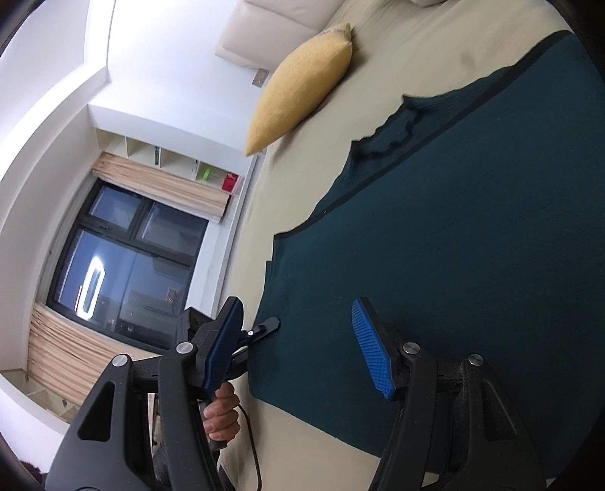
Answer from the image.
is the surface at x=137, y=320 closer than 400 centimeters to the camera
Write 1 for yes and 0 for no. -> 1
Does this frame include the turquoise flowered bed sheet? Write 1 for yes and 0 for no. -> 0
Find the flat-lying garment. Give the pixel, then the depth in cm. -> x=473, y=227, 10 centimeters
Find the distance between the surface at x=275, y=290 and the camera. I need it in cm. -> 29 centimeters.
